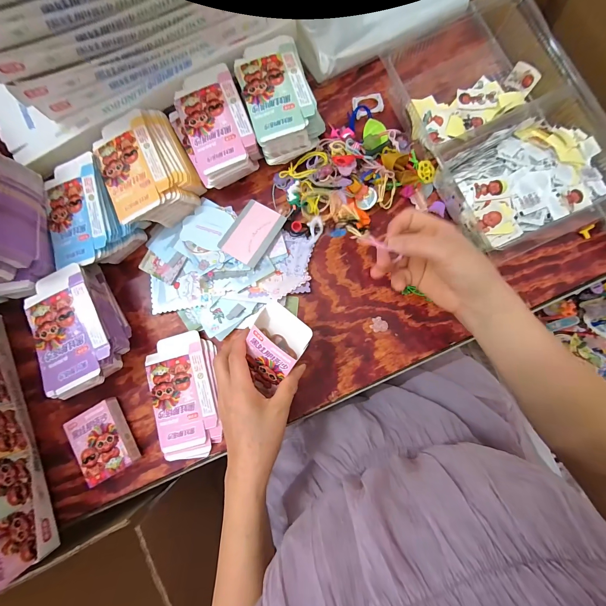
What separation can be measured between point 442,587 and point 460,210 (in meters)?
0.373

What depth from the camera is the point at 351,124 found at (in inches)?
16.73

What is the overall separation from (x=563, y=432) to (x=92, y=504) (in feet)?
1.900

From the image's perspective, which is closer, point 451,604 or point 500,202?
point 451,604

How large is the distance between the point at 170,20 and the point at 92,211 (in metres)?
0.252

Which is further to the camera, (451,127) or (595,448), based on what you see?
(451,127)

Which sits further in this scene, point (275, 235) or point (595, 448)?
point (275, 235)

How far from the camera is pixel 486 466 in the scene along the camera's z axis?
214 millimetres

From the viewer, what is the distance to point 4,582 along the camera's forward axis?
0.313 metres

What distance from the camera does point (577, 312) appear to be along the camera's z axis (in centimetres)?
63.4

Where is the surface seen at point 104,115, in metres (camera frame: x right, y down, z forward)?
(-0.281, -0.265, 0.402)

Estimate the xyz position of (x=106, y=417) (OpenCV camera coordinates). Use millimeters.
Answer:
(-264, 154, 381)

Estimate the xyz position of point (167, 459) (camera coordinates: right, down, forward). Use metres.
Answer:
(-0.185, 0.213, 0.385)

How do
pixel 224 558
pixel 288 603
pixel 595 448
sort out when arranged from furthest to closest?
pixel 224 558, pixel 595 448, pixel 288 603

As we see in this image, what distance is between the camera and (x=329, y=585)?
178 mm

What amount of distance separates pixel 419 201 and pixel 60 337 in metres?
0.508

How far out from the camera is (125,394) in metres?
0.404

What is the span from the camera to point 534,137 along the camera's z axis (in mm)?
377

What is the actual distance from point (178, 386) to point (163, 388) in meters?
0.023

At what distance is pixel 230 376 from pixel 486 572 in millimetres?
251

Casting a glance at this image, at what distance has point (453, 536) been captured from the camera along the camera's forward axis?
17.3cm

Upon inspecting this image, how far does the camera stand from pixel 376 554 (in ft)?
0.581

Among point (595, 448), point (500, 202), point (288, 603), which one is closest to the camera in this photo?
point (288, 603)
